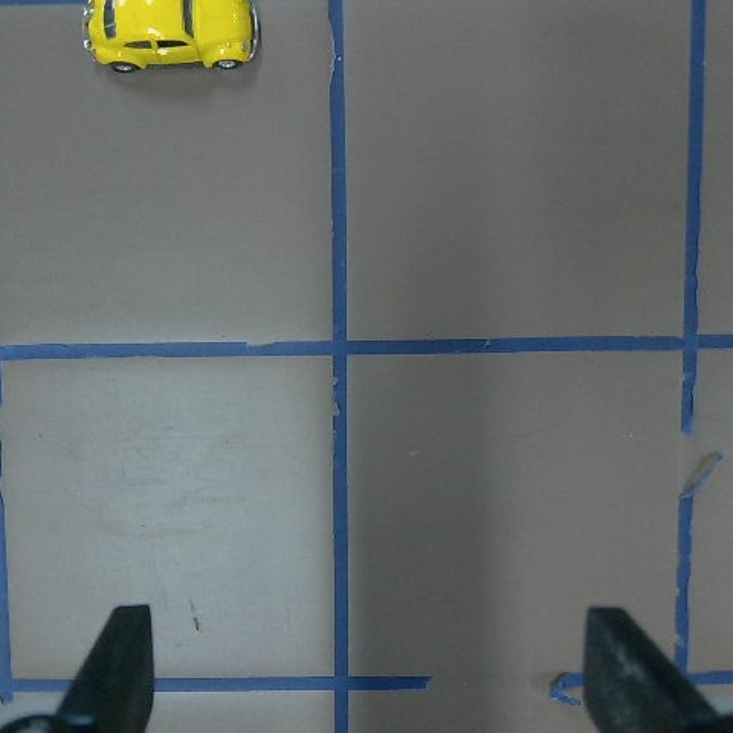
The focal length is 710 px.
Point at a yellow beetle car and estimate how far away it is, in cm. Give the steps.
Position in the image: (129, 34)
Edges: (84, 36), (258, 36)
Size in pixels = 258 - 84 = 174 px
Physical size ≈ 11.5 cm
Depth = focal length × physical size / size in pixels = 710 × 11.5 / 174 = 46.9 cm
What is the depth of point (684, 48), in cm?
47.8
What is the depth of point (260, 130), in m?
0.484
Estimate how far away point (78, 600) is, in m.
0.505
